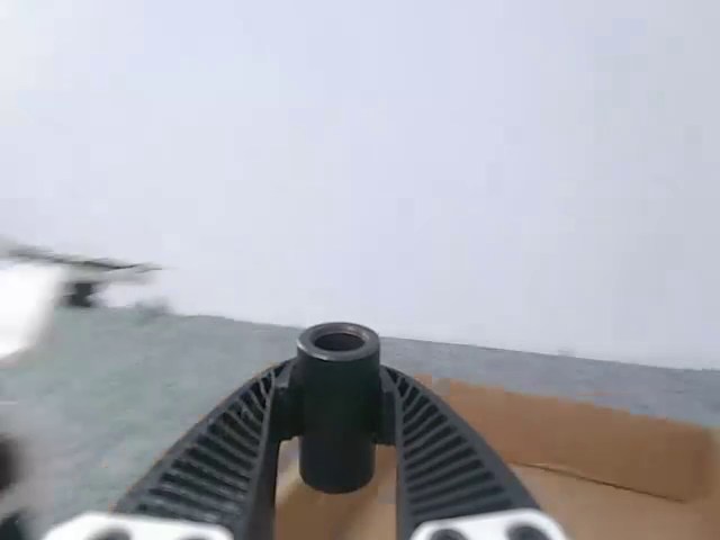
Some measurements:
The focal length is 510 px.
### Jaw opening for the rigid sleeve in m? Tell me briefly.
Probably around 0.018 m.

### Camera-to-rigid sleeve range in m? Tell me briefly.
0.110 m from the camera.

